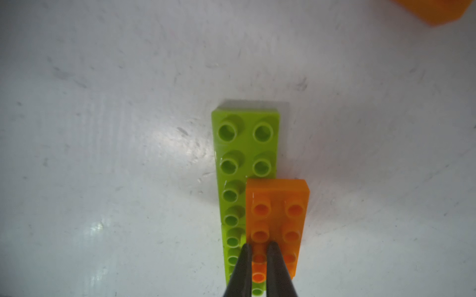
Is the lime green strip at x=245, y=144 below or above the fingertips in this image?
above

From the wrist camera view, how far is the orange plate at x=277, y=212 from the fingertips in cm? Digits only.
2.7

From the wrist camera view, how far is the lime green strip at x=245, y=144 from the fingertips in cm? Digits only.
5.6

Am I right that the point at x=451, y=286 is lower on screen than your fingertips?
yes

